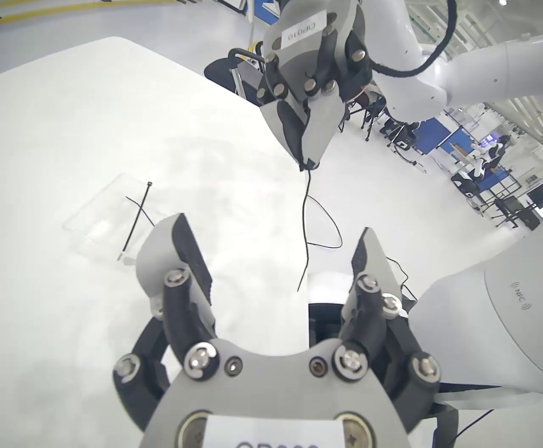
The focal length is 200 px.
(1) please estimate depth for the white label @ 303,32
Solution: 5.0 inches.
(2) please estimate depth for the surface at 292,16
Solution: 5.3 inches.
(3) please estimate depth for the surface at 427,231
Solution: 86.8 inches.
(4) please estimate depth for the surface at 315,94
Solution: 4.9 inches.
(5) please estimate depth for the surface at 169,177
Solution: 12.4 inches.
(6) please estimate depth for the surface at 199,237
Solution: 11.0 inches.
